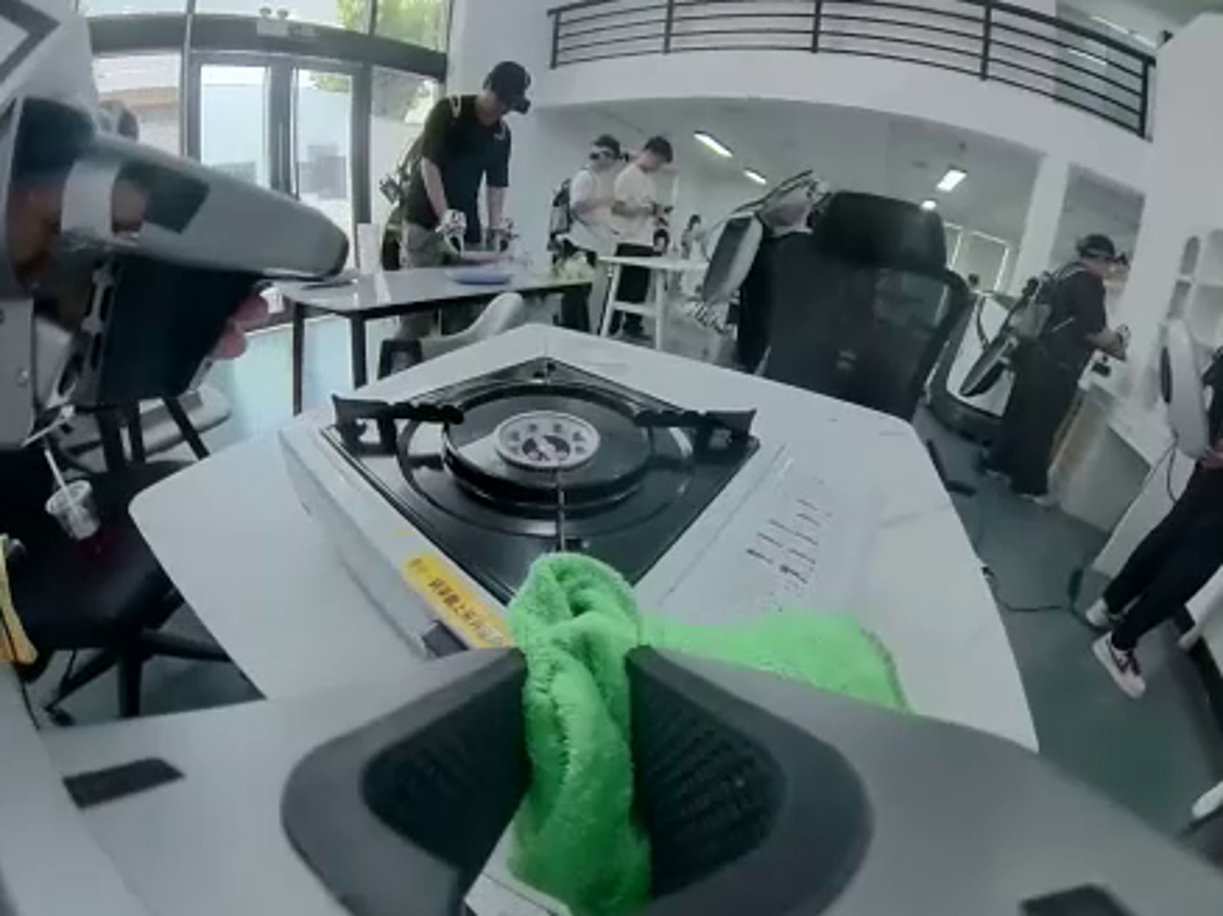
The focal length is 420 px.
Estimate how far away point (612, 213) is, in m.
3.077
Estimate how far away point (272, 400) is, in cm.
216.5
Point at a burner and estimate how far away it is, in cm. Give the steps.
Location: (531, 439)
Edge pixels: (495, 437), (595, 446)
Apparent size = √((595 − 495)² + (446 − 437)²) = 100 px
Physical size ≈ 6.3 cm
Distance from the camera = focal length × physical size ÷ apparent size = 420 × 6.3 ÷ 100 = 26.5 cm
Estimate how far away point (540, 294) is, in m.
1.507
